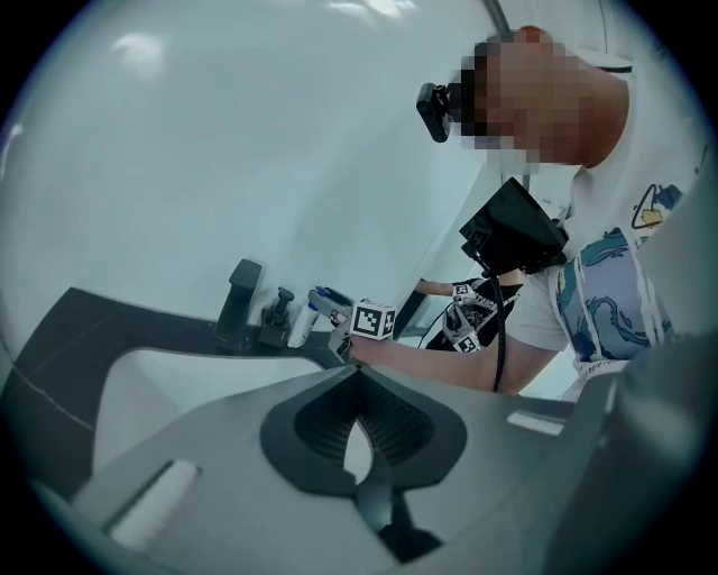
Does the gap between the lens and the white bottle exceed 30 inches? Answer yes or no. Write "NOT_FOUND" for anything that's not in the picture.
No
